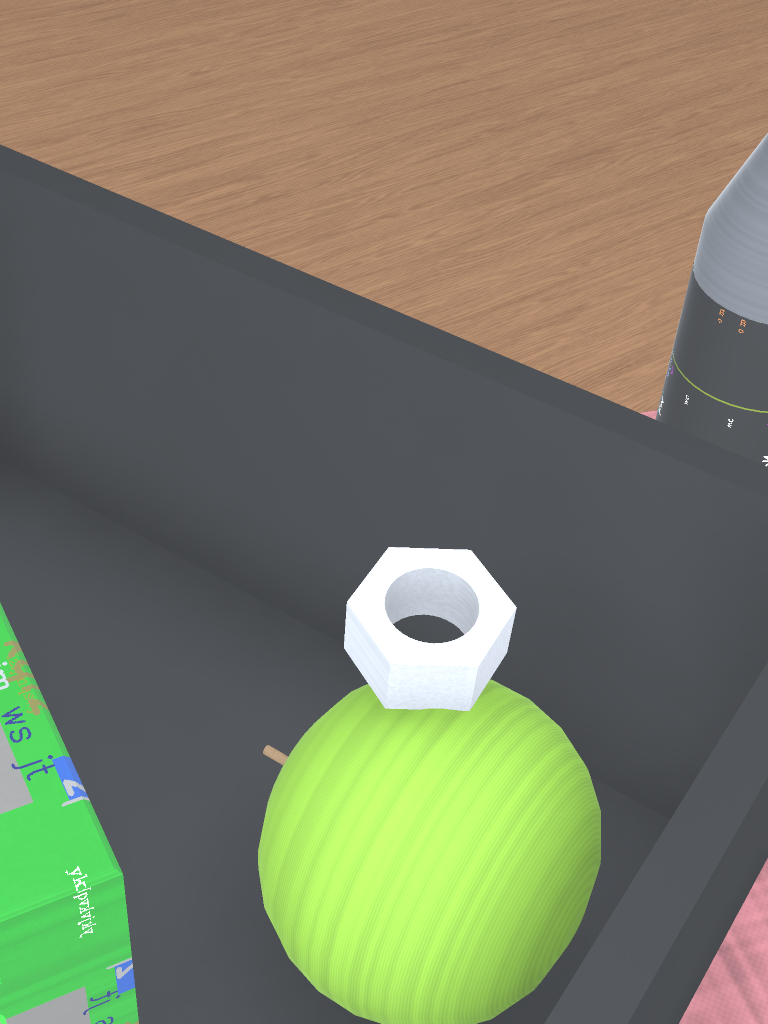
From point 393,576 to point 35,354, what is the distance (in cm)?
17.9

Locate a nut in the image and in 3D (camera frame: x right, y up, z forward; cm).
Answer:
[438,594], at (1.2, -1.9, 31.8)

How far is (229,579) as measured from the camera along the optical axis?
443 mm

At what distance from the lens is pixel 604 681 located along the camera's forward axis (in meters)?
0.37

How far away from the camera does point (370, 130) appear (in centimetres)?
214.8

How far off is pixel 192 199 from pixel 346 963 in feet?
5.79

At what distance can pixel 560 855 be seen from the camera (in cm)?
29.8

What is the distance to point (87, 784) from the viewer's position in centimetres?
38.3

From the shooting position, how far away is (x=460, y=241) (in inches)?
75.61

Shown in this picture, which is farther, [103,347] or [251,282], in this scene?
[103,347]

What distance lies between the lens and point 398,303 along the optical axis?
1.80 metres

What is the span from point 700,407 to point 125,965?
303 mm

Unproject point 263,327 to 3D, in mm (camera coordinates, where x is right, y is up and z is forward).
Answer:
(-32, 49, 371)

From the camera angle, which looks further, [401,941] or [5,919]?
[401,941]

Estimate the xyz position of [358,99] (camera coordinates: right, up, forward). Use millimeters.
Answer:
(-40, 655, 2224)

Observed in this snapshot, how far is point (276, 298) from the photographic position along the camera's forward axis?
0.36 metres

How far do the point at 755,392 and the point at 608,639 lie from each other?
10.6cm

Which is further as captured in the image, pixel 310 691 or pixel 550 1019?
pixel 310 691
